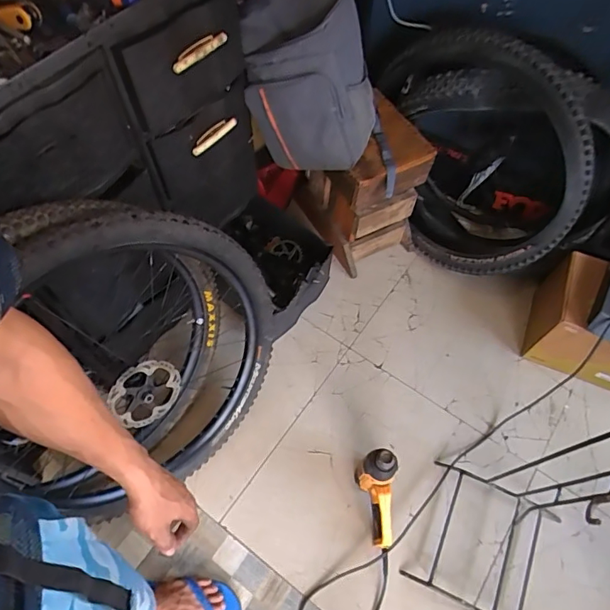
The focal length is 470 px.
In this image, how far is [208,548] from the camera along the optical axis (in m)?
1.142

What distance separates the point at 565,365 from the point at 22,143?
4.504 ft

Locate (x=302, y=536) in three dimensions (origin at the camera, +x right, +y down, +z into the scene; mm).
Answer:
(-7, 565, 1148)

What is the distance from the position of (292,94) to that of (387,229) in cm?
56.6

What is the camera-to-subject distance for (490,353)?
1372 millimetres

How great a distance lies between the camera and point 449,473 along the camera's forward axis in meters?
1.212

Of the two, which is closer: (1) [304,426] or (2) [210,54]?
(2) [210,54]

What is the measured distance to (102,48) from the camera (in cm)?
78.4

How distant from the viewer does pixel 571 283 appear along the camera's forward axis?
1.234 meters

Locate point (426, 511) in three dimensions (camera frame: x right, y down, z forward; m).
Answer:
(0.302, 0.516, 1.173)

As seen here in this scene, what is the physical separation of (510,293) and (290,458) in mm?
844

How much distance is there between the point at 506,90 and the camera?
1.134 m

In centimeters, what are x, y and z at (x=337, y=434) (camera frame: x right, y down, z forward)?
(8.8, 35.3, 127.7)

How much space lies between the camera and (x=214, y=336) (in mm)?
1194

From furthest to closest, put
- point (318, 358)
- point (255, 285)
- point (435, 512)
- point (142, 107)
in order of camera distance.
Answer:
point (318, 358) > point (435, 512) > point (255, 285) > point (142, 107)

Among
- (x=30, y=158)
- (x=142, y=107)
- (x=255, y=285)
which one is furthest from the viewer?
(x=255, y=285)

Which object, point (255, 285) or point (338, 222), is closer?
point (255, 285)

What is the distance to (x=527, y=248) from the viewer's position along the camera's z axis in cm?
125.0

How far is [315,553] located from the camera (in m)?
1.130

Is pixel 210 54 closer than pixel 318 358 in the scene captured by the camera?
Yes

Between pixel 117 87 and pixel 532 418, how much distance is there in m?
1.261

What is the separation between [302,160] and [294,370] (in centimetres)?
58.1

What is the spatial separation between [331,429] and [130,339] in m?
0.579
